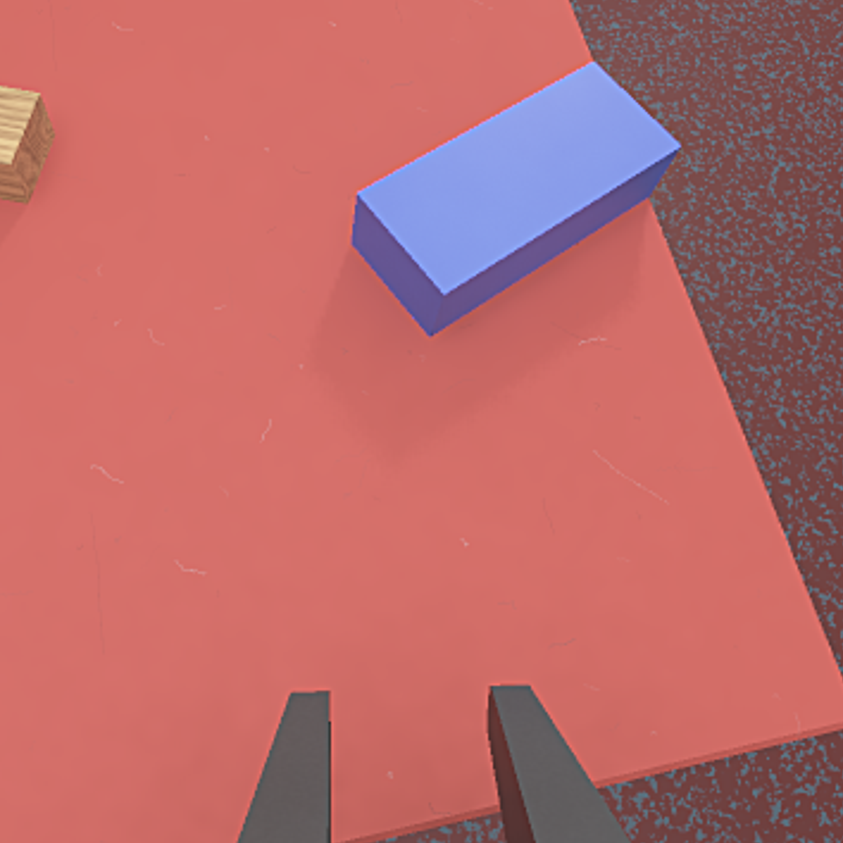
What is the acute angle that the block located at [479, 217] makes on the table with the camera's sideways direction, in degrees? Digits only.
38
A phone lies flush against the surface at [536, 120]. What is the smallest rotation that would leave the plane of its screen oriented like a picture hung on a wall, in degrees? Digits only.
90
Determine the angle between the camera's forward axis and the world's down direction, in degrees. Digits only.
24
